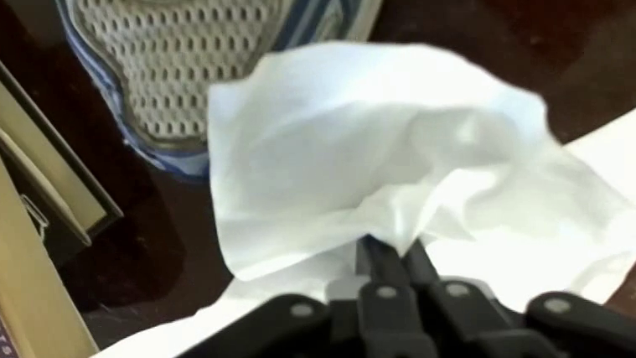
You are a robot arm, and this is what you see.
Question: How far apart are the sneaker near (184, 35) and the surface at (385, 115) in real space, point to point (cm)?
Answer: About 5.6 centimeters.

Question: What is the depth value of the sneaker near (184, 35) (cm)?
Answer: About 15.8 centimeters.

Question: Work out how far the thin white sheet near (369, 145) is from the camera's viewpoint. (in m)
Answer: About 0.156 meters.

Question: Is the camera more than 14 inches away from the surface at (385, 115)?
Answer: Nope.

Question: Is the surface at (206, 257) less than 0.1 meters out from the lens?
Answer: Nope.

